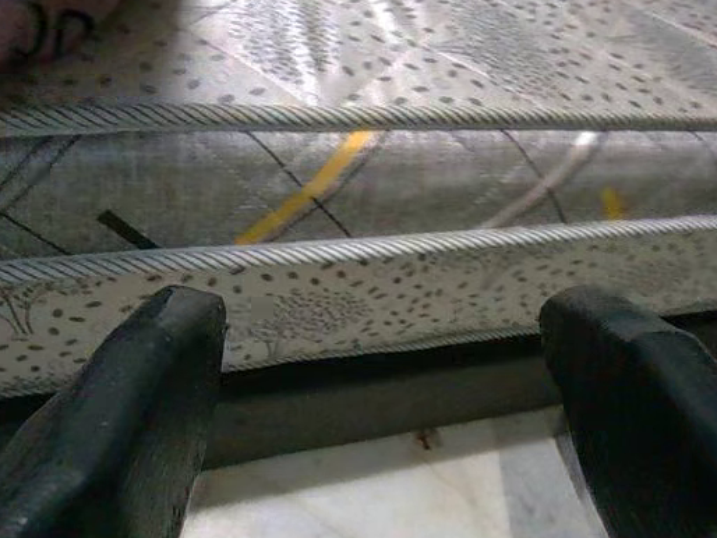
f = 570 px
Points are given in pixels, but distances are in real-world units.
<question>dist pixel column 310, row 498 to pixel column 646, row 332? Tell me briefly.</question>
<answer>Straight-line distance, pixel column 310, row 498 to pixel column 646, row 332: 549mm.</answer>
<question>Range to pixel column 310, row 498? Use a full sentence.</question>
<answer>From the lens, pixel column 310, row 498 is about 570mm away.</answer>
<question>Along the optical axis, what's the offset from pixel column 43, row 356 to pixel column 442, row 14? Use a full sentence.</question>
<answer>The depth offset of pixel column 442, row 14 relative to pixel column 43, row 356 is 54mm.</answer>
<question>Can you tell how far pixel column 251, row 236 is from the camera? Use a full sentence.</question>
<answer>Looking through the camera, pixel column 251, row 236 is about 285mm away.</answer>
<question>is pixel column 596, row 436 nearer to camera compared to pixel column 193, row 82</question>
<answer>yes</answer>
